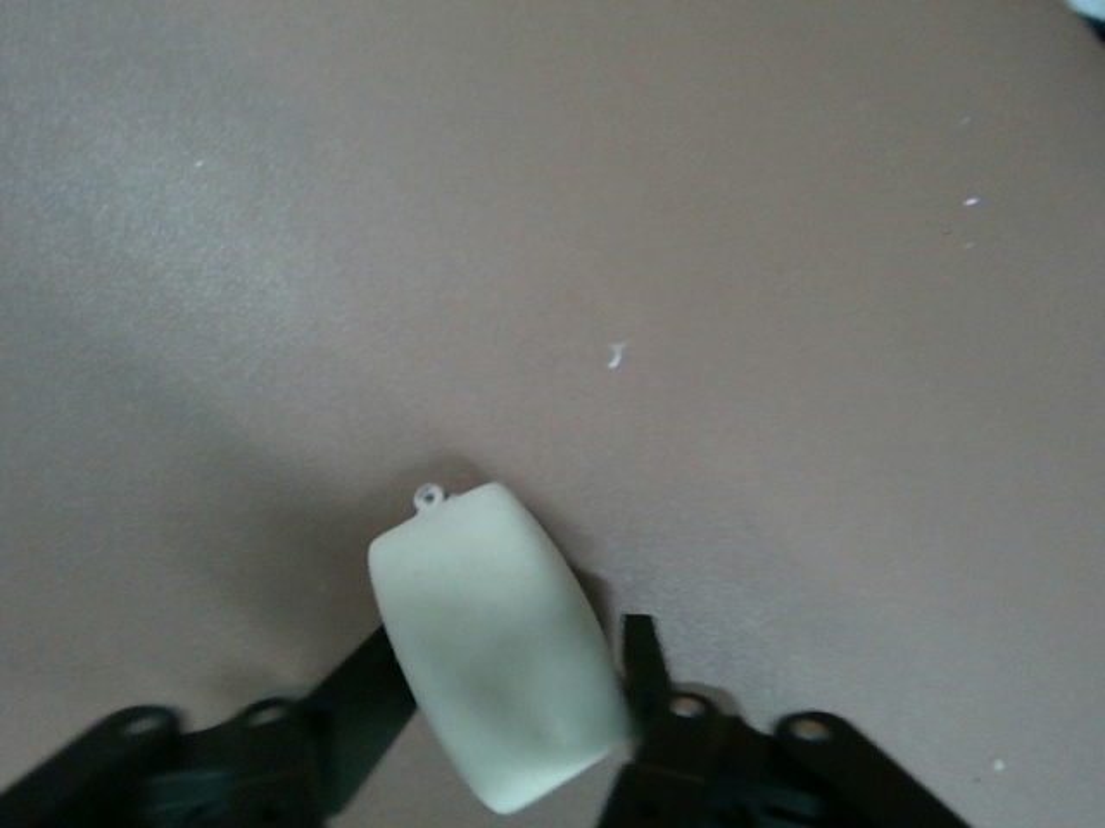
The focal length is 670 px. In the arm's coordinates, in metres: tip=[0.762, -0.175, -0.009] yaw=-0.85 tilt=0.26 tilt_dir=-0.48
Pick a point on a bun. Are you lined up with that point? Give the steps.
Bun: at (496, 646)
Where the gripper would land: (515, 674)
Offset right in the picture ≈ -0.010 m
Offset up in the picture ≈ 0.020 m
Picture right, in the arm's axes = (cos(yaw), sin(yaw)) = (cos(-0.85), sin(-0.85)) = (0.660, -0.751)
Picture up, in the arm's axes = (-sin(yaw), cos(yaw)) = (0.751, 0.660)
Move = offset right × picture right + offset up × picture up = -0.010 × (0.660, -0.751) + 0.020 × (0.751, 0.660) = (0.008, 0.021) m
New position = tip + move = (0.762, -0.175) + (0.008, 0.021) = (0.770, -0.154) m
Distance to move = √(0.008² + 0.021²) = 0.022 m
Lined up (within 0.02 m)? 0.022 ≥ 0.02, so no
